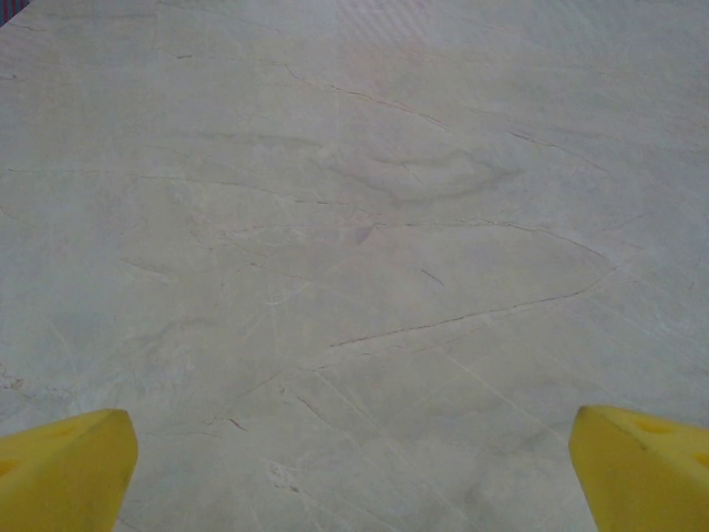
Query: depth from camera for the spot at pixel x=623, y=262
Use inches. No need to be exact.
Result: 7 in
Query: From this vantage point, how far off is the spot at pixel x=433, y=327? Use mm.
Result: 158 mm
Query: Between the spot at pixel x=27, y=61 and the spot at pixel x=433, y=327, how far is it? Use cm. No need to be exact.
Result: 29 cm
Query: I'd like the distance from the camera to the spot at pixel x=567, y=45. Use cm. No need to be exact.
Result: 27 cm
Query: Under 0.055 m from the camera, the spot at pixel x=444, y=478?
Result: no
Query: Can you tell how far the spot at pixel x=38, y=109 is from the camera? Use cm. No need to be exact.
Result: 24 cm
